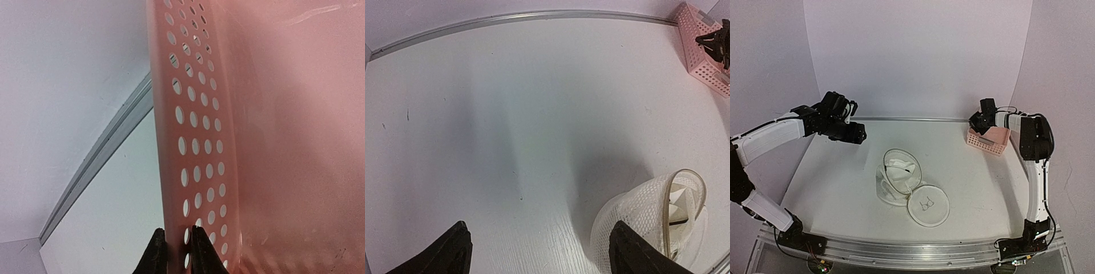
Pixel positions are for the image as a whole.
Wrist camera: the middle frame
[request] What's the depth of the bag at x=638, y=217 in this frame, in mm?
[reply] 175
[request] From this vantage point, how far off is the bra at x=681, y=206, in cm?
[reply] 22.9
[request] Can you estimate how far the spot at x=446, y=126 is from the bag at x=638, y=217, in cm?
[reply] 31.8
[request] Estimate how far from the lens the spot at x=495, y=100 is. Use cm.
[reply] 33.3
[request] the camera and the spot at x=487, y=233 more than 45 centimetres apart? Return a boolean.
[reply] false
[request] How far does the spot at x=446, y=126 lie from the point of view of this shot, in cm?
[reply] 31.1
